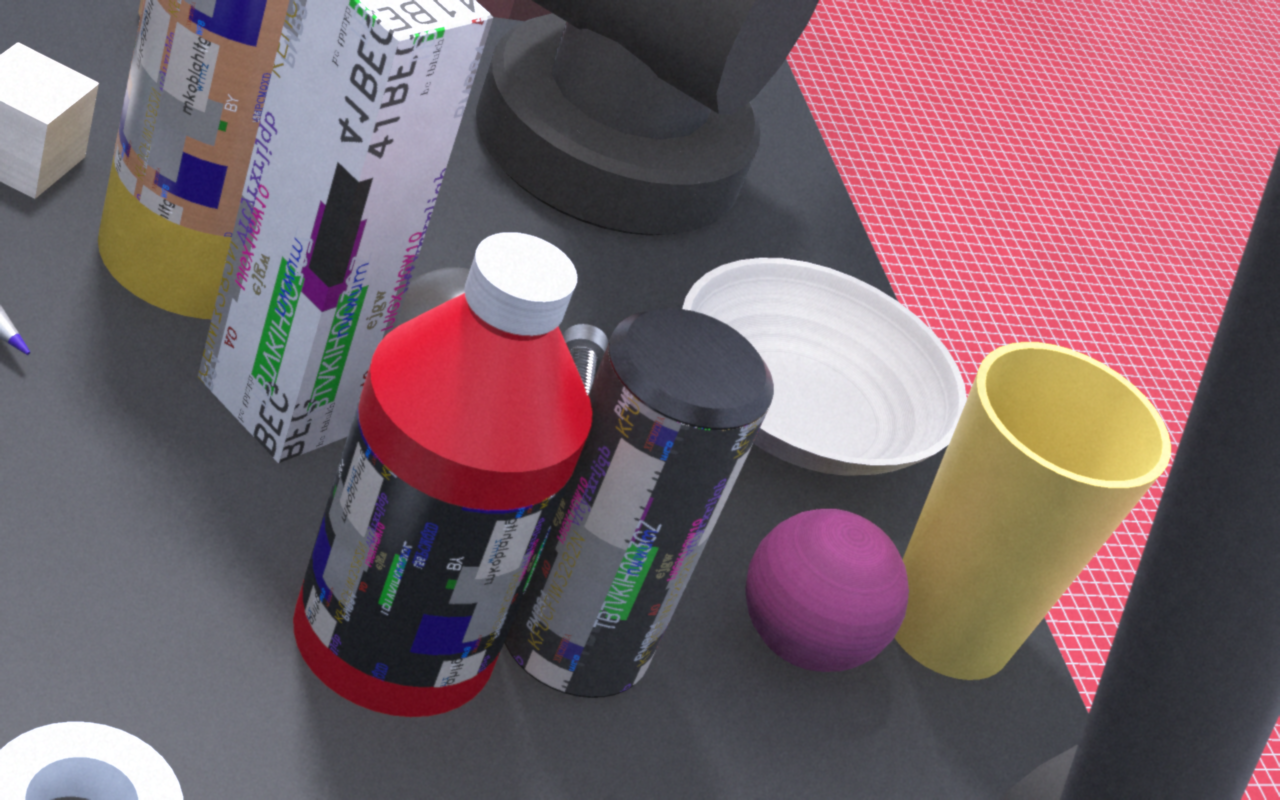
[request] At what distance from the camera does the box located at (336, 208) appear?
[reply] around 718 mm
[request] Let me know the depth of the ball located at (827, 590).
[reply] around 753 mm
[request] Is the separation between the point at (716, 509) and the camera under 980 mm? Answer yes or no.
[reply] yes
[request] For my depth test, please say which of the cup located at (1022, 505) and the point at (901, 25) is the farther object.
[reply] the point at (901, 25)
[request] What's the camera depth reading for the block located at (41, 119)?
[reply] around 828 mm
